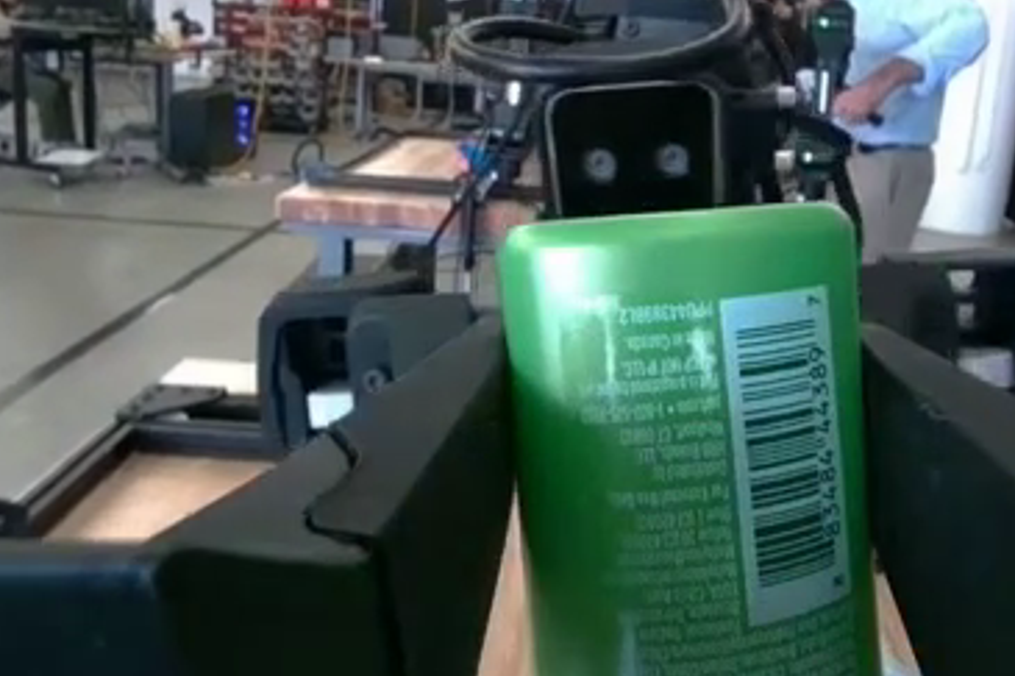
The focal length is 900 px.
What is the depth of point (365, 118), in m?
5.214
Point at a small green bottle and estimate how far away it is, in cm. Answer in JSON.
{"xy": [679, 312], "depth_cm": 8.6}
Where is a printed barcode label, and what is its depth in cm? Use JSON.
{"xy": [771, 324], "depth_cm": 8.8}
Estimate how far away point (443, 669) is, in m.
0.074
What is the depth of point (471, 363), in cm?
9.3
